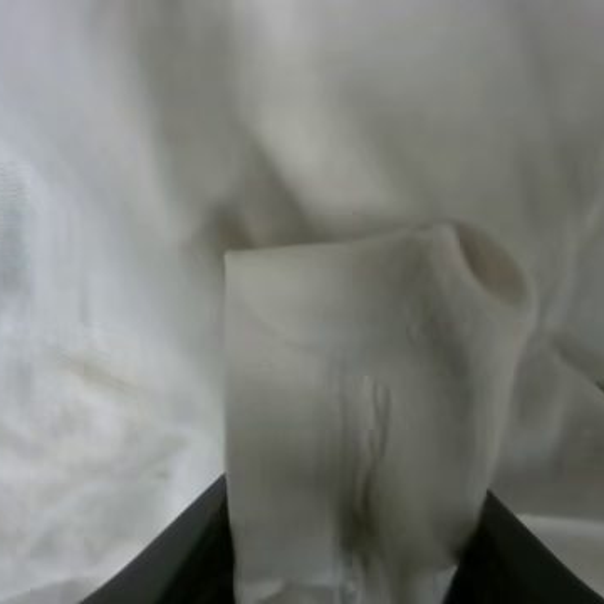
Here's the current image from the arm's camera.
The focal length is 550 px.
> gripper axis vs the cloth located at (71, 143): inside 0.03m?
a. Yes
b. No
b
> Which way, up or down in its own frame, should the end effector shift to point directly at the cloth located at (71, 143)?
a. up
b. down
a
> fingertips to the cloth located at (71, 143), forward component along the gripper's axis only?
0.9cm.
